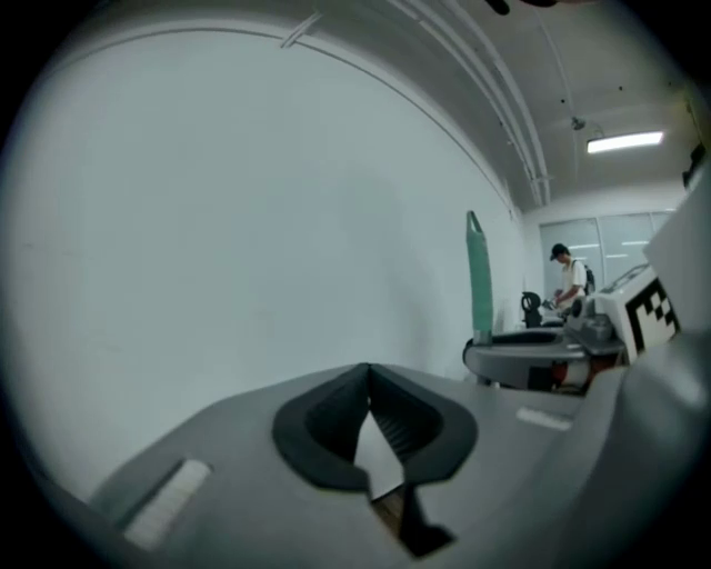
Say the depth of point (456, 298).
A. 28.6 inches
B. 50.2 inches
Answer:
A. 28.6 inches
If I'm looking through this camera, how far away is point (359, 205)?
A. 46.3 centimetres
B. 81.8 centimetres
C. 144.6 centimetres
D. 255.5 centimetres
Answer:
A. 46.3 centimetres
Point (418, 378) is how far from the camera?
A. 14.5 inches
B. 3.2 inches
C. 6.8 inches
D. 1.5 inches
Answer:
B. 3.2 inches
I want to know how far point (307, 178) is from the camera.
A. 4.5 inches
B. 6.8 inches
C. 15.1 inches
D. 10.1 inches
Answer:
C. 15.1 inches
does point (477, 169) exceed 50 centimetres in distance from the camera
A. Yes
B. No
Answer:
A. Yes
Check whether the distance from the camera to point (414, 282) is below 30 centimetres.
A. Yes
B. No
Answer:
B. No
